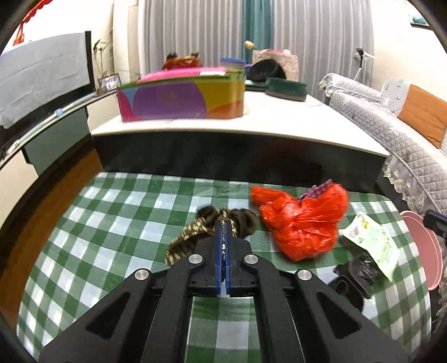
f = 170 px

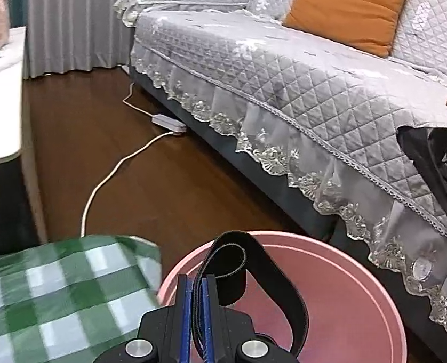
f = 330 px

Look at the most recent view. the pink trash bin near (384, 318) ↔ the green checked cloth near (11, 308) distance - 35.8 centimetres.
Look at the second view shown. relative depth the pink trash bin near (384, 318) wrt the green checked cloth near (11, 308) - 9.7 centimetres.
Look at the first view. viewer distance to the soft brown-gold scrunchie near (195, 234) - 13.2 centimetres.
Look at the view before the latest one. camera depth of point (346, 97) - 99.5 centimetres.
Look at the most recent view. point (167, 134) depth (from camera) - 120.5 centimetres.
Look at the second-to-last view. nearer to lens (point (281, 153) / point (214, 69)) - Point (281, 153).
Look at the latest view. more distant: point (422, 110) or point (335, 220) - Point (335, 220).
